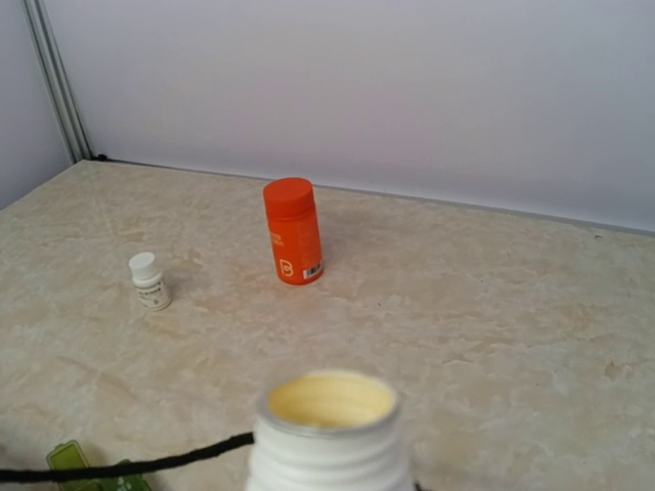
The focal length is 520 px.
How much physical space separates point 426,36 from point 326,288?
1.078ft

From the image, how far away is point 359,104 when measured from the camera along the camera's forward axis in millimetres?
698

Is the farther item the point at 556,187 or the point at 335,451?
the point at 556,187

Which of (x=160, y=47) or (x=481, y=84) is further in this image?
(x=160, y=47)

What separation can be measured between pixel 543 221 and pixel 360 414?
0.61 meters

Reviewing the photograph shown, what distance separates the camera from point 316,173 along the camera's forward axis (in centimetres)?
79.2

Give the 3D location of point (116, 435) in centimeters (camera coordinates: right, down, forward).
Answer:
(-17.9, 16.4, 41.9)

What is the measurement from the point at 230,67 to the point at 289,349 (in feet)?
1.52

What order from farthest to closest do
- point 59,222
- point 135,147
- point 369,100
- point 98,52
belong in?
1. point 135,147
2. point 98,52
3. point 59,222
4. point 369,100

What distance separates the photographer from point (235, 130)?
814 millimetres

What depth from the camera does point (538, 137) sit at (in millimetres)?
610

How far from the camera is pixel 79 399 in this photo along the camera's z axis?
456mm

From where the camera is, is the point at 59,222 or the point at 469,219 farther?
the point at 59,222

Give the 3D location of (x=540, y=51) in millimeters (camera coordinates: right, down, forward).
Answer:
(252, -224, 554)

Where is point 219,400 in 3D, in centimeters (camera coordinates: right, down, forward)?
(-9.0, 13.6, 44.4)

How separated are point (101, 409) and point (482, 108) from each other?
21.40 inches

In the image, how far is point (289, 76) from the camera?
719 millimetres

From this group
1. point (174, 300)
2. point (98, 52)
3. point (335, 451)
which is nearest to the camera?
point (335, 451)

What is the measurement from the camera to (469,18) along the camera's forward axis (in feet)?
1.87

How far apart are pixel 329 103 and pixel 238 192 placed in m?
0.19

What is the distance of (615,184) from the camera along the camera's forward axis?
0.59 meters

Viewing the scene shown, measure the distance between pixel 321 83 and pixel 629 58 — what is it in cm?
39.3

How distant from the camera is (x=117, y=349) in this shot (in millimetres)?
510
